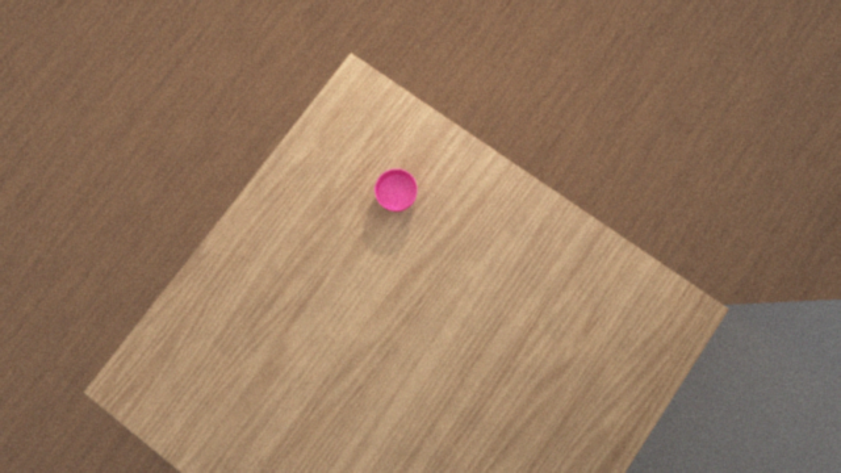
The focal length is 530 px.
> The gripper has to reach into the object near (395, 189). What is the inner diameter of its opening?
3 inches.
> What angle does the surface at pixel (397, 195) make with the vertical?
90 degrees.
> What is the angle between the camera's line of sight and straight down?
9 degrees.
